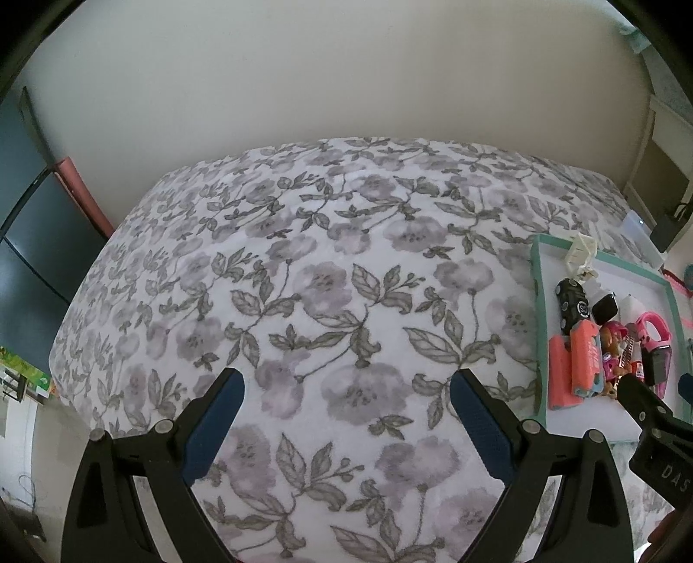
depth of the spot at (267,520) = 17.0cm
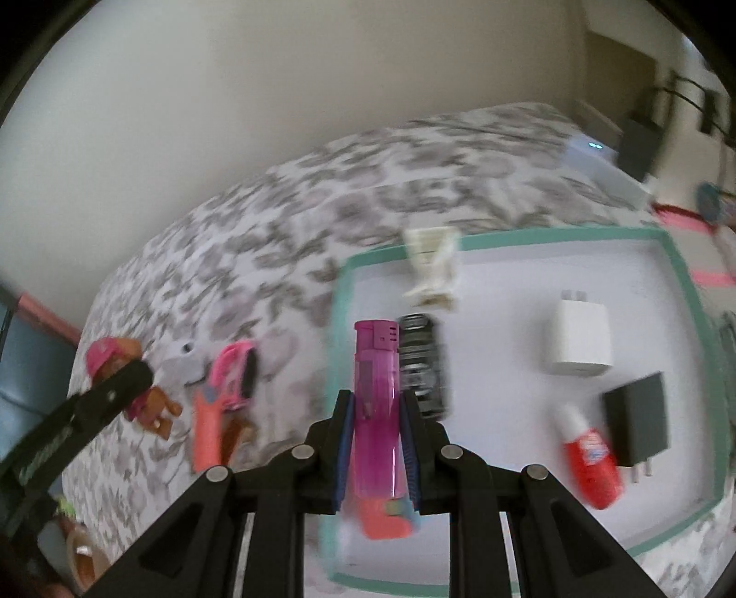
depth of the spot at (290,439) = 20.1cm
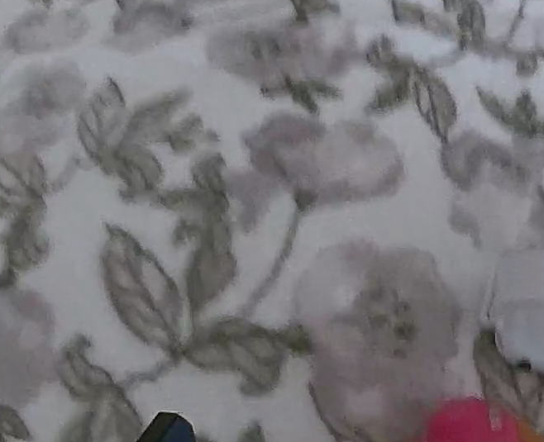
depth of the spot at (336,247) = 19.6cm
